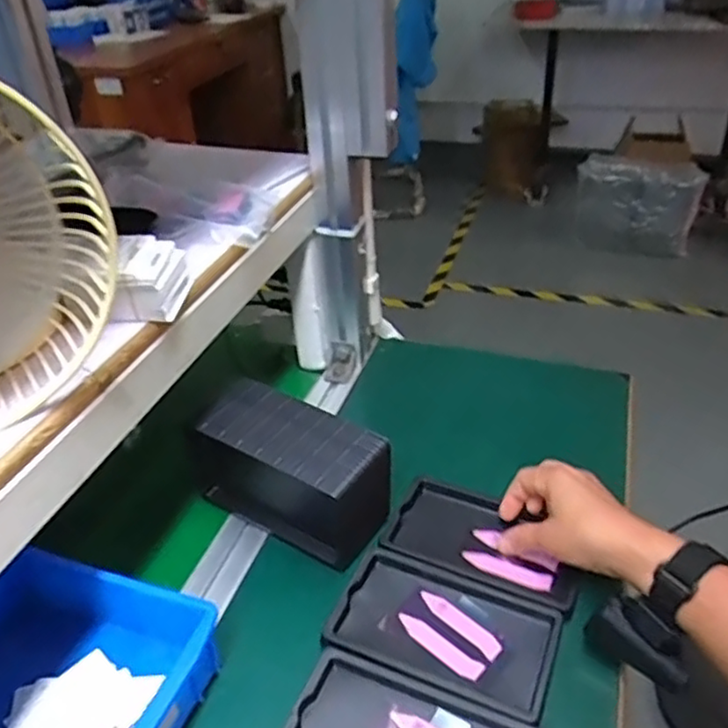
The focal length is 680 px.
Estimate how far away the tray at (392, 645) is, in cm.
51.7
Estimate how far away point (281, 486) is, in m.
0.550
